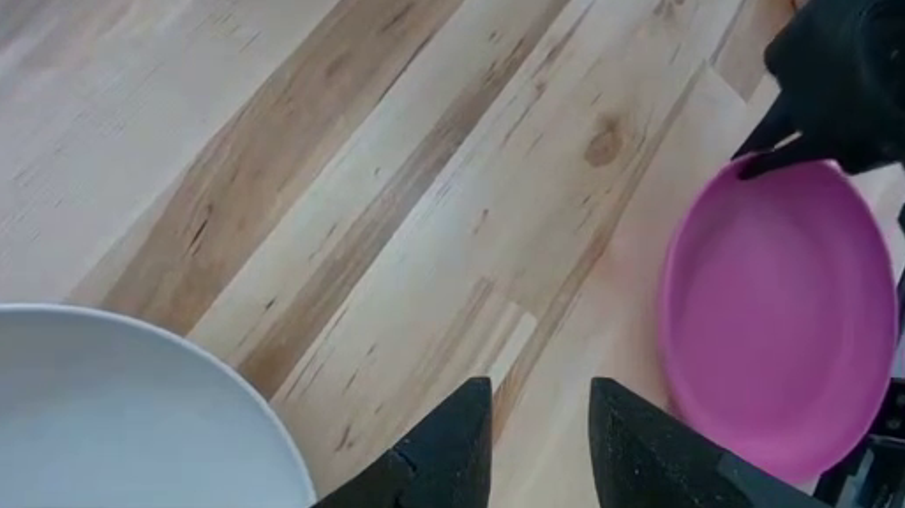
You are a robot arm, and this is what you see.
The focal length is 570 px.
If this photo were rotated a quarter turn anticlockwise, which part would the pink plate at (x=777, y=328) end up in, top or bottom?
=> top
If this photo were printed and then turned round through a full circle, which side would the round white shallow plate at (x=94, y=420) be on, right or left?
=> left
